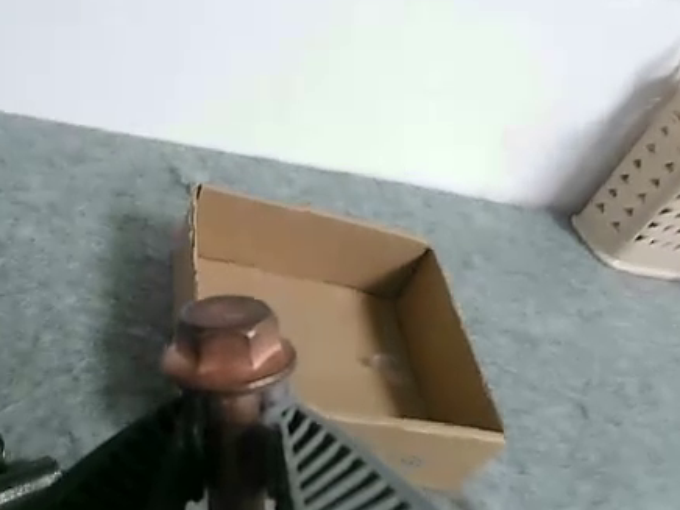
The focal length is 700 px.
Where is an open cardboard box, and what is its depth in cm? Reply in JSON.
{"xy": [336, 334], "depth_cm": 42.2}
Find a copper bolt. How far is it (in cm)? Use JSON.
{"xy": [226, 348], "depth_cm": 10.1}
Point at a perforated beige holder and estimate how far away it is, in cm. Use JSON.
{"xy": [676, 183], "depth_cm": 55.0}
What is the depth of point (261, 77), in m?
0.489
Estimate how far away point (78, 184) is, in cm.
44.0
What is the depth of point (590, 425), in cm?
45.0
